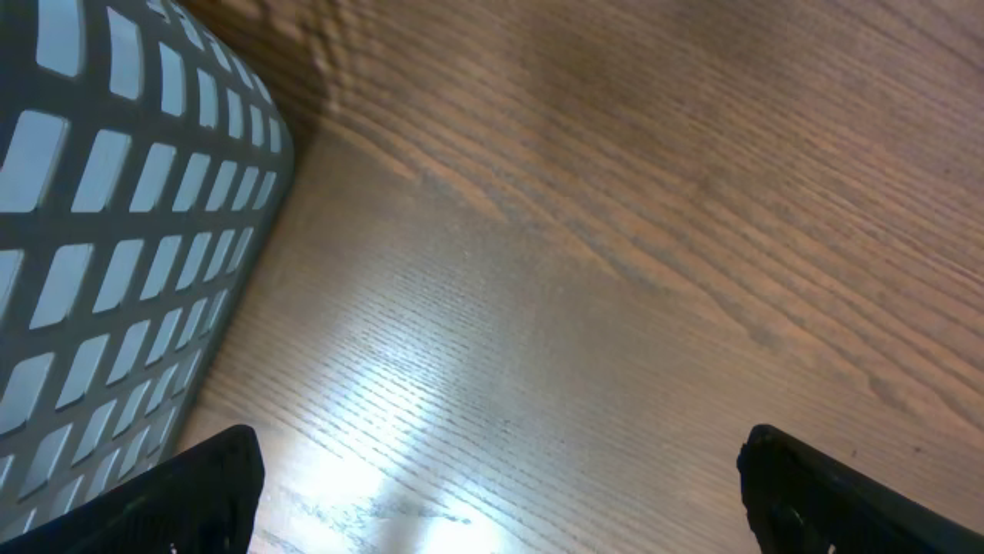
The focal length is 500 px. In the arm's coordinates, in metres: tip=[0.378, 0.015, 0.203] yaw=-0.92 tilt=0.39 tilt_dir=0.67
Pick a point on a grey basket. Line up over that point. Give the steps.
Grey basket: pixel (148, 148)
Going straight down, the gripper lands at: (497, 309)
Gap right in the image ≈ -0.109 m
Gap up in the image ≈ 0.069 m
Image right, in the arm's axes = (cos(yaw), sin(yaw)) = (cos(-0.92), sin(-0.92)) = (0.606, -0.796)
Image up, in the arm's axes = (-sin(yaw), cos(yaw)) = (0.796, 0.606)
Move = gap right * image right + gap up * image up = -0.109 * (0.606, -0.796) + 0.069 * (0.796, 0.606) = (-0.011, 0.129) m
New position = tip + move = (0.378, 0.015) + (-0.011, 0.129) = (0.367, 0.144) m
Distance to move = sqrt((-0.011)^2 + 0.129^2) = 0.129 m
Already lined up (within 0.02 m)? 0.129 >= 0.02, so no
